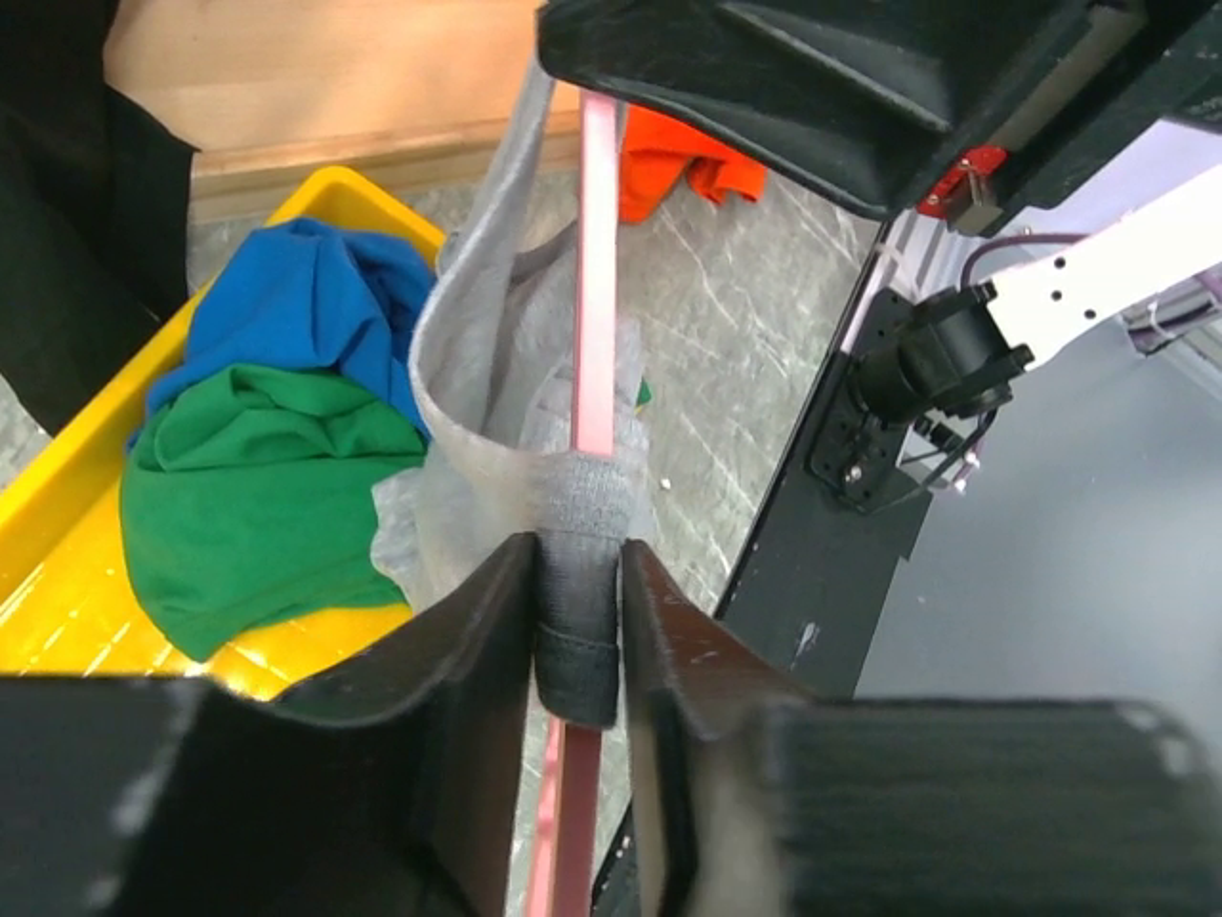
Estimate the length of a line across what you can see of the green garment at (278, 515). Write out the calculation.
Real size: about 13.9 cm
Edge pixels: (233, 366), (307, 610)
Size in the image = sqrt((307 - 233)^2 + (610 - 366)^2) = 255 px
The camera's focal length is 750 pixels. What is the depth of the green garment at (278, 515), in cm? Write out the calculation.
Distance = focal length * real size / size in the image = 750 * 13.9 / 255 = 40.9 cm
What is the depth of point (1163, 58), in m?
0.113
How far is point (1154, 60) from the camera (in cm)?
11.4
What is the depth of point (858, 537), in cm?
57.8
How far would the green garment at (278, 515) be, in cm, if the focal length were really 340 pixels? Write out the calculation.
Distance = focal length * real size / size in the image = 340 * 13.9 / 255 = 18.5 cm
